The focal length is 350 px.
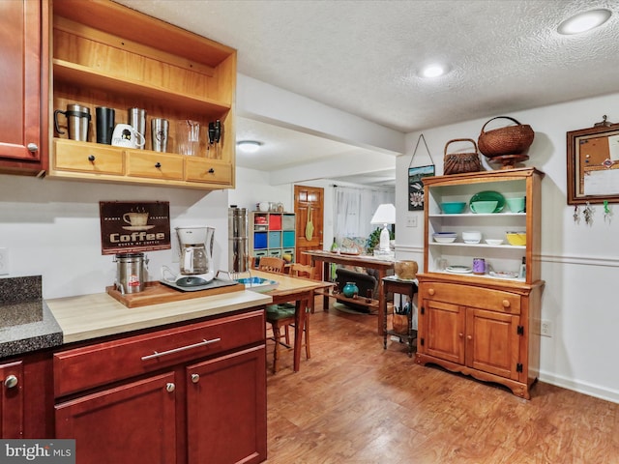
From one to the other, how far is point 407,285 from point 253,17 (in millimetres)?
2548

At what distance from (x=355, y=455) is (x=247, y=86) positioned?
224 centimetres

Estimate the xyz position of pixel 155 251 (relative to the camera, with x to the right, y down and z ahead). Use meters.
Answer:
(-0.86, 0.11, 1.92)

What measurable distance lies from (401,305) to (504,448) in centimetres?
168

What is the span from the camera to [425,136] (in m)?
3.40

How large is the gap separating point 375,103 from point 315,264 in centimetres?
396

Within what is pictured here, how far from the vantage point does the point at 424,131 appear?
3400 mm

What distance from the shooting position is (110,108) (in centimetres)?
167

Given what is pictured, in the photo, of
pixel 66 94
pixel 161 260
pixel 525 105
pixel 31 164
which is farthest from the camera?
pixel 525 105

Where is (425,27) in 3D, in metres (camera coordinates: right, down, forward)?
(0.54, -0.96, 1.62)

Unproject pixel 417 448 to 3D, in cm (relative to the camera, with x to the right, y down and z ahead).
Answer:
(60, 120, 192)

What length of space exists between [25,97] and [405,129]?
115 inches

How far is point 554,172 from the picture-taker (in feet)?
8.80

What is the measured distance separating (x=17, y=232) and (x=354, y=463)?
1.96 metres

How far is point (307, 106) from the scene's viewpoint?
8.32 feet

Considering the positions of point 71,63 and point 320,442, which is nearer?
point 71,63

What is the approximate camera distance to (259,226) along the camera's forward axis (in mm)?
5965

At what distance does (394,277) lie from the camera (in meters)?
3.51

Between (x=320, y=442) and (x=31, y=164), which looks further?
(x=320, y=442)

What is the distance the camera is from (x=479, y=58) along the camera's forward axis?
1.92 meters

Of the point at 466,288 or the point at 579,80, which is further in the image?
the point at 466,288

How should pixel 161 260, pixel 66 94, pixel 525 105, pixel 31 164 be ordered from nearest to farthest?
pixel 31 164, pixel 66 94, pixel 161 260, pixel 525 105

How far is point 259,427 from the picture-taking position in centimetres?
167
